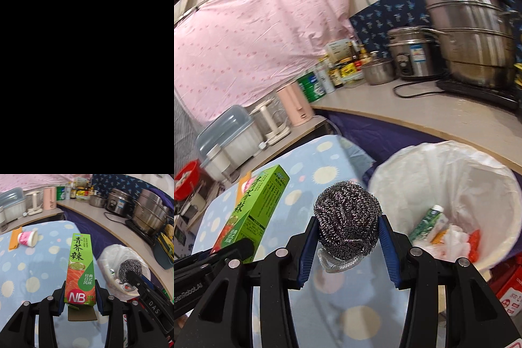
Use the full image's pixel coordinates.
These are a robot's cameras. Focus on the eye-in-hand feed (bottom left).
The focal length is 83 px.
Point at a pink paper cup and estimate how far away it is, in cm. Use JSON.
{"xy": [27, 239], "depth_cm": 27.9}
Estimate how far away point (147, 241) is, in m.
0.427
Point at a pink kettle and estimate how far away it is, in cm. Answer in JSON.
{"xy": [50, 198], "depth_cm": 57.4}
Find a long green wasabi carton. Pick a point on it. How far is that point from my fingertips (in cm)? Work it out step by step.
Where the fingertips would meet: pixel (80, 282), depth ≈ 13.1 cm
Long green wasabi carton: pixel (80, 267), depth ≈ 11.6 cm
Forward = object depth − fingertip depth = 11.6 − 13.1 = -1.5 cm
Right of the fingertips ≈ 0.1 cm
Down from the fingertips ≈ -2.5 cm
Distance = √(forward² + right² + down²) = √((-1.5)² + 0.1² + (-2.5)²) = 2.9 cm
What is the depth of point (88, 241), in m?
0.158
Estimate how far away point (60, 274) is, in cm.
26.3
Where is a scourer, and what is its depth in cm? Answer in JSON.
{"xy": [130, 269], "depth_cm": 14.4}
